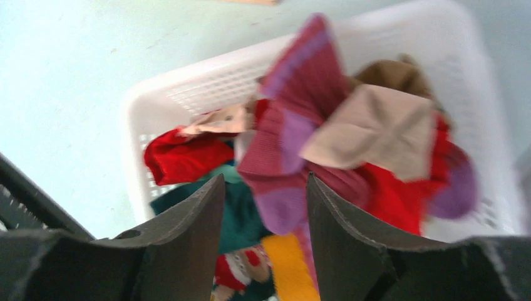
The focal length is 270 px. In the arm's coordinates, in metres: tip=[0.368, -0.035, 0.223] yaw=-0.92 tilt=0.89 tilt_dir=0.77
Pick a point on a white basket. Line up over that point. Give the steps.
White basket: at (424, 28)
Spot straight below the gripper: (279, 168)
Offset right in the picture ≈ 0.128 m
Offset up in the picture ≈ 0.125 m
Picture right, in the arm's axes = (cos(yaw), sin(yaw)) = (cos(-0.92), sin(-0.92)) = (0.606, -0.796)
Picture up, in the arm's axes = (-sin(yaw), cos(yaw)) = (0.796, 0.606)
Move = offset right × picture right + offset up × picture up = 0.128 × (0.606, -0.796) + 0.125 × (0.796, 0.606) = (0.177, -0.026) m
Goal = tip + move = (0.368, -0.035) + (0.177, -0.026) = (0.545, -0.061) m
Length of the move = √(0.177² + (-0.026)²) = 0.179 m
Lined up to begin with (within 0.02 m)? 0.179 ≥ 0.02, so no
